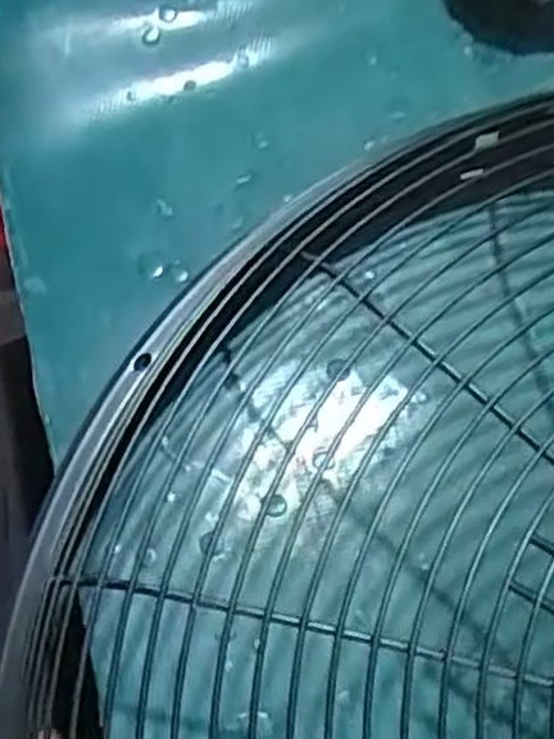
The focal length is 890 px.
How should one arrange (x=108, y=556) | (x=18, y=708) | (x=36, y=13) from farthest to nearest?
(x=36, y=13), (x=108, y=556), (x=18, y=708)

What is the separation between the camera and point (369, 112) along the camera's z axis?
1.174 feet

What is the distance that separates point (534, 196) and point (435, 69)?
3.15 inches

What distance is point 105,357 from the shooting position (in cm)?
30.9

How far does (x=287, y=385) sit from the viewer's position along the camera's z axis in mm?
305

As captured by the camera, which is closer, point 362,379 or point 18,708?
point 18,708

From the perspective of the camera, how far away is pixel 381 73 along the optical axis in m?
0.36

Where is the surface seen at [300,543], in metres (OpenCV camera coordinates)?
(0.008, 0.058, 0.293)

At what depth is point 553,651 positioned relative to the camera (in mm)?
206

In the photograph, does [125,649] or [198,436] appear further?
[198,436]

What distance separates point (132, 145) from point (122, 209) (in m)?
0.02

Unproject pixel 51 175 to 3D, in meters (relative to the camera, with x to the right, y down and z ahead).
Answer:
(-0.080, -0.068, 0.331)

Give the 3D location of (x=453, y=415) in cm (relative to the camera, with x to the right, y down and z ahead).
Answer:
(5.9, 1.5, 29.6)

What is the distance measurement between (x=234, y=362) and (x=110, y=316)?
48 millimetres

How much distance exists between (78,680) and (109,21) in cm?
24.8

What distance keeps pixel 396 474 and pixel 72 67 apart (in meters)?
0.19

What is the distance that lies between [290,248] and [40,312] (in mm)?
92

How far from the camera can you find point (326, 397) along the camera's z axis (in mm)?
305

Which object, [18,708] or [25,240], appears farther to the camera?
[25,240]

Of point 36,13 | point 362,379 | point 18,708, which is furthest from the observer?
point 36,13

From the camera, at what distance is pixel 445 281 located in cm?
31.7

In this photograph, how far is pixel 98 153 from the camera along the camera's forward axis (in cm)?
33.1

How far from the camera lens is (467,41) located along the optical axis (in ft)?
1.21
